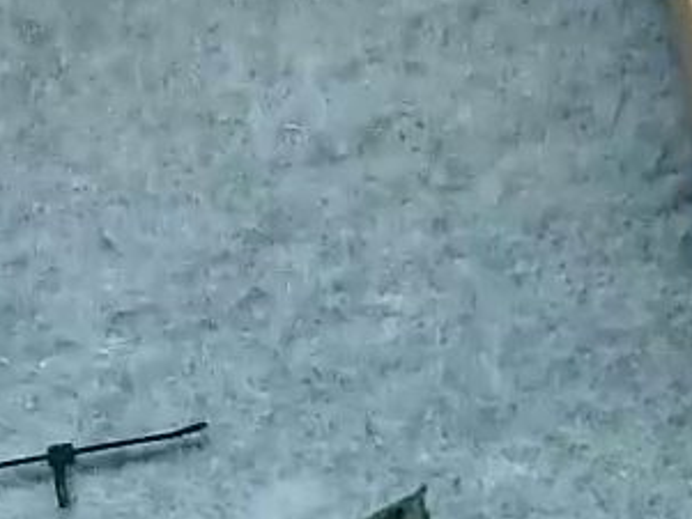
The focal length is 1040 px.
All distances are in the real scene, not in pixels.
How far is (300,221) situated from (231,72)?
0.04 metres

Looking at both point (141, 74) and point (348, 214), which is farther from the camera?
point (141, 74)

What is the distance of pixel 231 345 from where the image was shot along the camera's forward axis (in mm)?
232

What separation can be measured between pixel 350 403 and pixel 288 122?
0.222ft

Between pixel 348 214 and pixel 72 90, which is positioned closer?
pixel 348 214

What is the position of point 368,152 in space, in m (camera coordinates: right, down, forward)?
(0.005, -0.024, 0.237)

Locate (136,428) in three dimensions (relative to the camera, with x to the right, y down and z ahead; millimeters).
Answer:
(-46, 37, 233)

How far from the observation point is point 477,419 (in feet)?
0.69

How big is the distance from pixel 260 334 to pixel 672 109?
101 mm

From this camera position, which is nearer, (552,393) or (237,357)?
(552,393)

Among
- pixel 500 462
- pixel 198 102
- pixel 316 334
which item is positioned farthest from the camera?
pixel 198 102

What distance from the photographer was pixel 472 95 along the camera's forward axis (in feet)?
0.77

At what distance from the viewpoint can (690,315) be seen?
0.20m

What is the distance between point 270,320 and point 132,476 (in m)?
0.04

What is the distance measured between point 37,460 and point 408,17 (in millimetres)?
129

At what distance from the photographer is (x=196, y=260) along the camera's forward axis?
9.50 inches

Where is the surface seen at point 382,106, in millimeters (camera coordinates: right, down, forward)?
(9, -34, 239)

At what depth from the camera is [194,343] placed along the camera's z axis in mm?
235

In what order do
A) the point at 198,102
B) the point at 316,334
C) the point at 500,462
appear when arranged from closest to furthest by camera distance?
the point at 500,462 → the point at 316,334 → the point at 198,102

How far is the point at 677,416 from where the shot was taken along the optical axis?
19.9cm

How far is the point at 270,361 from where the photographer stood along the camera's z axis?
0.23 meters

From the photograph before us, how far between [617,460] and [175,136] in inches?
5.00

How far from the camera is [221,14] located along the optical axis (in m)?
0.26
